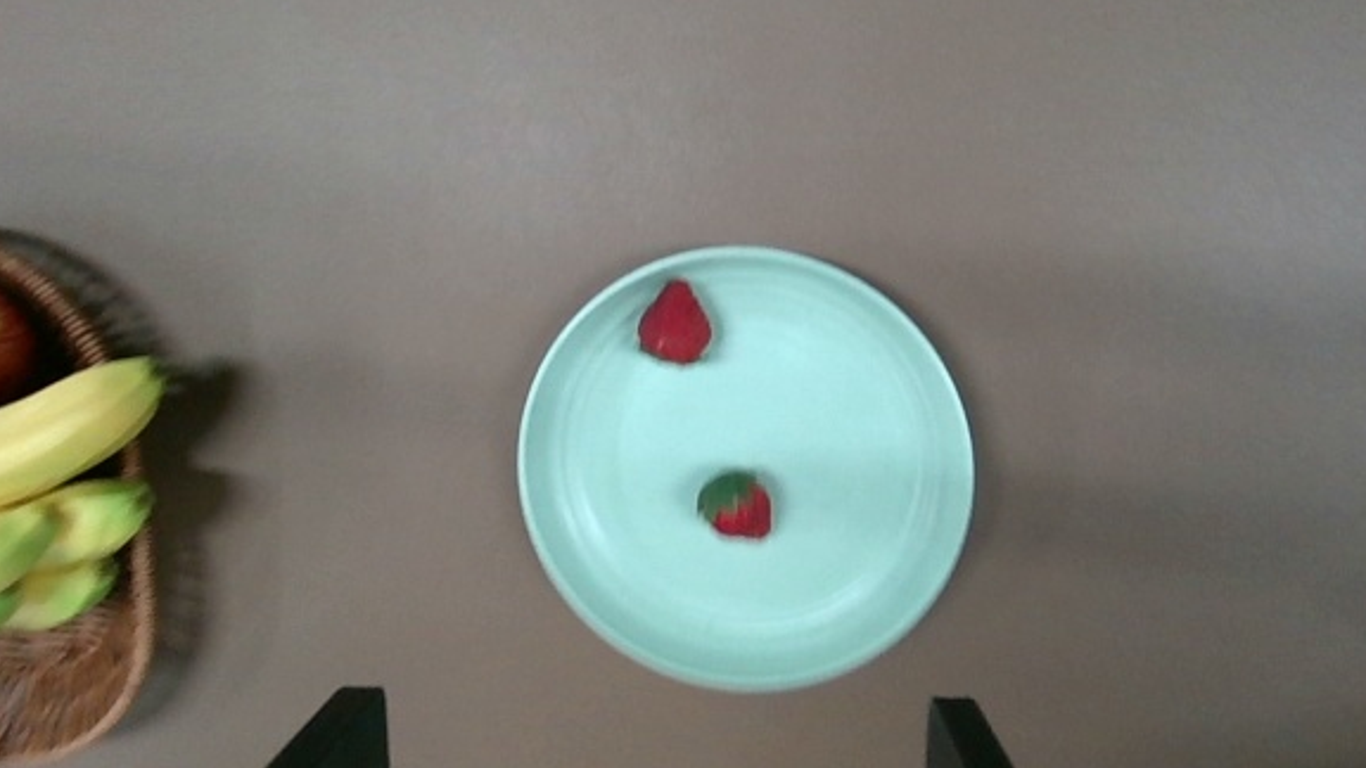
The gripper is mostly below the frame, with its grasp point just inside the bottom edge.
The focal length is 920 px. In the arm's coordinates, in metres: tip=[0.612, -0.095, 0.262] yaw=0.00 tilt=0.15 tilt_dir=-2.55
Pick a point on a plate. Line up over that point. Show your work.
Plate: at (821, 392)
Going straight down, the gripper lands at: (766, 440)
Gap right in the picture ≈ 0.025 m
Gap up in the picture ≈ 0.022 m
Picture right, in the arm's axes = (cos(yaw), sin(yaw)) = (cos(0.00), sin(0.00)) = (1.000, 0.000)
Picture up, in the arm's axes = (-sin(yaw), cos(yaw)) = (0.000, 1.000)
Move = gap right · picture right + gap up · picture up = 0.025 · (1.000, 0.000) + 0.022 · (0.000, 1.000) = (0.025, 0.022) m
New position = tip + move = (0.612, -0.095) + (0.025, 0.022) = (0.637, -0.073) m
Distance to move = √(0.025² + 0.022²) = 0.033 m
Lined up to begin with (within 0.02 m)? 0.033 ≥ 0.02, so no
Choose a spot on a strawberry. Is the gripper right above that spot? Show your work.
Strawberry: at (674, 330)
Going straight down, the gripper lands at: (766, 440)
Gap right in the picture ≈ -0.035 m
Gap up in the picture ≈ 0.052 m
Picture right, in the arm's axes = (cos(yaw), sin(yaw)) = (cos(0.00), sin(0.00)) = (1.000, 0.000)
Picture up, in the arm's axes = (-sin(yaw), cos(yaw)) = (0.000, 1.000)
Move = gap right · picture right + gap up · picture up = -0.035 · (1.000, 0.000) + 0.052 · (0.000, 1.000) = (-0.035, 0.052) m
New position = tip + move = (0.612, -0.095) + (-0.035, 0.052) = (0.577, -0.043) m
Distance to move = √((-0.035)² + 0.052²) = 0.063 m
Lined up (within 0.02 m)? 0.063 ≥ 0.02, so no
